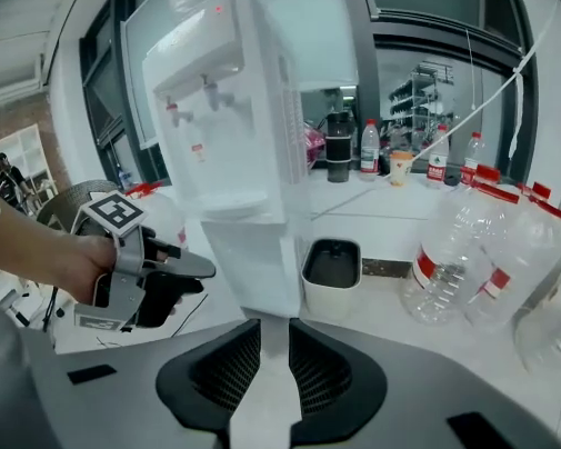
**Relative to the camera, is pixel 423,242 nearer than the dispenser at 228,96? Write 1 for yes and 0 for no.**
0

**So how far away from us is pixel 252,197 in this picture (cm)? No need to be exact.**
34 cm.

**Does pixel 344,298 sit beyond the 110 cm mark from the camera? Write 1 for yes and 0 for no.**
0

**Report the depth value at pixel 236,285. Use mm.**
604 mm.

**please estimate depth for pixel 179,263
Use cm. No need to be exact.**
21 cm.

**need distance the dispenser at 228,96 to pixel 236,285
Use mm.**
583 mm.

